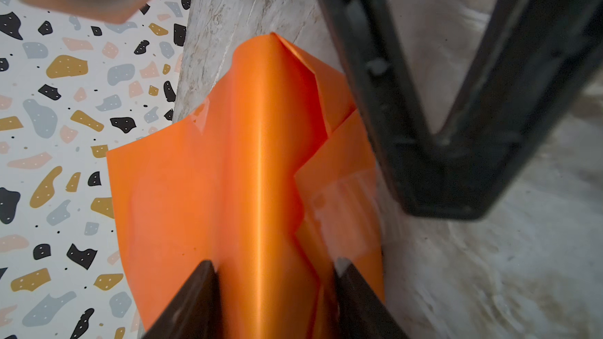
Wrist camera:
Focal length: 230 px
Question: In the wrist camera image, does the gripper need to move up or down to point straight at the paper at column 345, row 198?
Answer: up

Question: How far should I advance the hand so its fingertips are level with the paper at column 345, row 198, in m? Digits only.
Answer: 0.012

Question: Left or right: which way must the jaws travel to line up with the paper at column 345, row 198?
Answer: right

